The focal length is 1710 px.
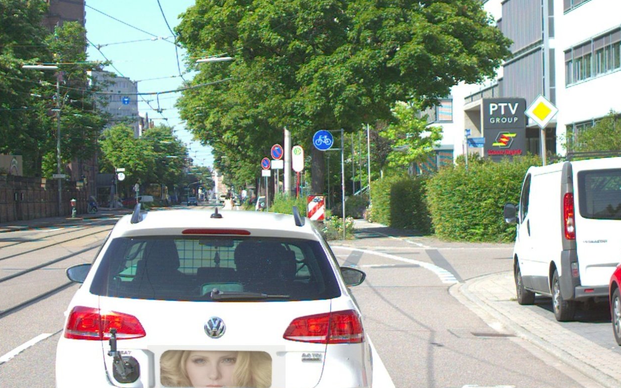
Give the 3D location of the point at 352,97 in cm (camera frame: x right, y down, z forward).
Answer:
(122, -283, 5049)

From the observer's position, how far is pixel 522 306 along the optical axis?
75.6ft

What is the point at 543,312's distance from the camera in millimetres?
22169

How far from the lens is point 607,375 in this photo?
48.1ft

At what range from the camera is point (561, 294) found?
21.5m

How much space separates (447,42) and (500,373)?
36.7m

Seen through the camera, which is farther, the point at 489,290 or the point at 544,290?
the point at 489,290

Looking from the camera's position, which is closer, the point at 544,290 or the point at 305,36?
the point at 544,290

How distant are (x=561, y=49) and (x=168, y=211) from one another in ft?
218

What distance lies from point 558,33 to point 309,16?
24.9m

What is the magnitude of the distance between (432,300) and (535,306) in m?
2.14

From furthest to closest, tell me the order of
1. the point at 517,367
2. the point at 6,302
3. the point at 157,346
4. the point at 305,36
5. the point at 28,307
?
the point at 305,36
the point at 6,302
the point at 28,307
the point at 517,367
the point at 157,346

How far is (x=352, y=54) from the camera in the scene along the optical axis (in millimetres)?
52106

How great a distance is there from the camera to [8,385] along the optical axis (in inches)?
524

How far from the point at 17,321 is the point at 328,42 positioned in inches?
1350

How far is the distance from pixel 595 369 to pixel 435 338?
346cm

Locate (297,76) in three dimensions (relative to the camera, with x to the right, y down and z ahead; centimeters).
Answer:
(-41, -365, 5362)

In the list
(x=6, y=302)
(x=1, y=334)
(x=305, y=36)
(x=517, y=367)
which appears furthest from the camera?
(x=305, y=36)

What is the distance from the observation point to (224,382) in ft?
26.9

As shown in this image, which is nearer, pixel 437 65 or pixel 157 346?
pixel 157 346

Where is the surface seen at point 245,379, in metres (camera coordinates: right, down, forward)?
(-0.32, 0.90, 8.31)

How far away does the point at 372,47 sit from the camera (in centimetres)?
5196

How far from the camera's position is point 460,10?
53.9m
